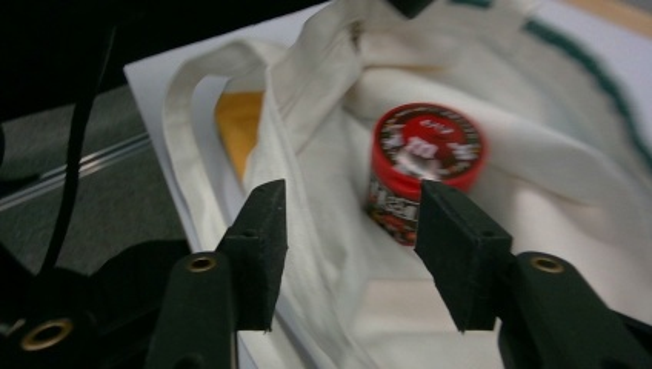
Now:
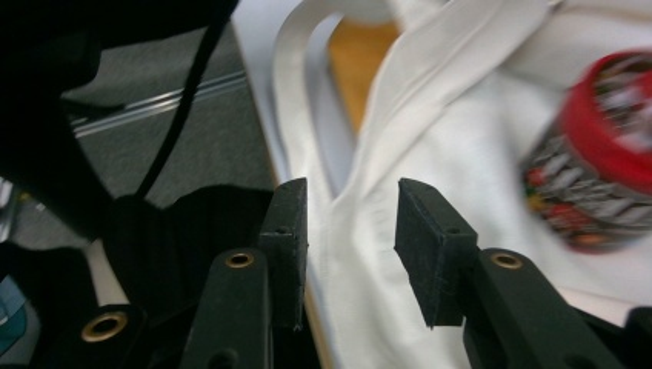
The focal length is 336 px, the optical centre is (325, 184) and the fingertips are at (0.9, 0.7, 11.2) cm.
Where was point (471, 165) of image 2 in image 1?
[326, 198]
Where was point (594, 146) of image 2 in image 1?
[385, 174]
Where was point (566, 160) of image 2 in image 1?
[378, 185]
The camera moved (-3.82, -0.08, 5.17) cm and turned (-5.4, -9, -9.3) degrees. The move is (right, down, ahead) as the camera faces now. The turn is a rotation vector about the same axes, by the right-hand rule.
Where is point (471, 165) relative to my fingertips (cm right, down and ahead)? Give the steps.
Same point in image 1: (326, 198)
Lens distortion: small
Corrected for the turn = (326, 198) rotated by (5.4, 9, 9.3) degrees = (379, 171)
Shift in x = 379 - 471 = -92 px
Pixels from centre = 379 - 325 = 54 px
Depth = (focal length · move right - pixels from centre · move ahead) / shift = (336 · (-3.82) - 54 · 5.17) / (-92) = (-1283.52 - 279.18) / (-92) = -1562.7 / (-92) = 17.0 cm
Right of the camera = (x - centre x) · depth / focal length = (471 - 325) · 17.0 / 336 = 7.4 cm
Down from the camera = (y - centre y) · depth / focal length = (165 - 184) · 17.0 / 336 = -1.0 cm
Offset = (right, down, depth) - fingertips = (7.4, -1.0, 17.0) - (0.9, 0.7, 11.2) = (6.5, -1.7, 5.8) cm
Would the fingertips close on that exact spot? no
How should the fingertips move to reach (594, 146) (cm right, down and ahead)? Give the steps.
Same point in image 1: (385, 174)
Lens distortion: small
Corrected for the turn = (385, 174) rotated by (5.4, 9, 9.3) degrees = (445, 156)
Shift in x = 445 - 594 = -149 px
Pixels from centre = 445 - 325 = 120 px
Depth = (focal length · move right - pixels from centre · move ahead) / shift = (336 · (-3.82) - 120 · 5.17) / (-149) = (-1283.52 - 620.4) / (-149) = -1903.92 / (-149) = 12.8 cm
Right of the camera ≈ 10.4 cm
Down from the camera ≈ -1.4 cm
Offset = (right, down, depth) - fingertips = (10.4, -1.4, 12.8) - (0.9, 0.7, 11.2) = (9.5, -2.1, 1.6) cm
Would the fingertips close on that exact spot? no
